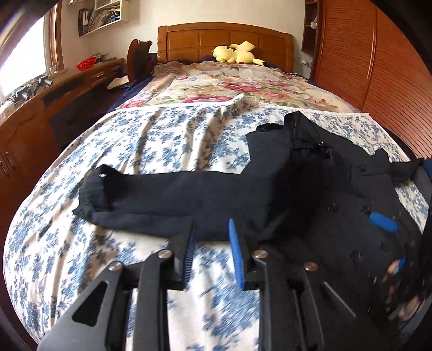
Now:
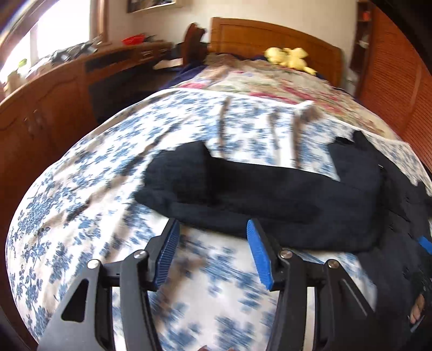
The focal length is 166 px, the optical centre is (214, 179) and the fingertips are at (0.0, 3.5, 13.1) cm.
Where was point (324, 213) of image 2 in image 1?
[208, 205]
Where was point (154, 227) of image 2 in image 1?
[86, 232]
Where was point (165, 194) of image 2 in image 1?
[89, 207]
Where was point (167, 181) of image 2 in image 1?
[87, 198]
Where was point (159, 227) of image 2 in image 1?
[90, 232]
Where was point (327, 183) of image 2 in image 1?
[216, 177]
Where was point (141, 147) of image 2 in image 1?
[82, 173]
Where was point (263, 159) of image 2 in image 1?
[170, 165]
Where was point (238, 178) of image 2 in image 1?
[127, 189]
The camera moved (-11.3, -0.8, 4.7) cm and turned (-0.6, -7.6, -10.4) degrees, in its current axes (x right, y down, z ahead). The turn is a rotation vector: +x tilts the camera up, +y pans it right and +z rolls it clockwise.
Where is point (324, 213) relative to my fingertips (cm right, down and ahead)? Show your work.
Same point in image 1: (208, 205)
Lens distortion: too large to triangulate
Estimated depth: about 16.8 cm
Right of the camera: about 13.4 cm
Down from the camera: about 4.2 cm
From the fingertips = (right, down, depth) - fingertips = (13.4, 4.2, 16.8) - (0.0, 3.5, 13.1) = (13.4, 0.7, 3.7) cm
Is that point where the fingertips would close? no
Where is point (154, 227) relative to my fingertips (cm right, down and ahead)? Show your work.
Same point in image 1: (86, 232)
Lens distortion: too large to triangulate
Estimated depth: about 15.9 cm
Right of the camera: about -6.3 cm
Down from the camera: about 5.0 cm
From the fingertips = (right, down, depth) - fingertips = (-6.3, 5.0, 15.9) - (0.0, 3.5, 13.1) = (-6.3, 1.5, 2.8) cm
Is that point where the fingertips would close? no
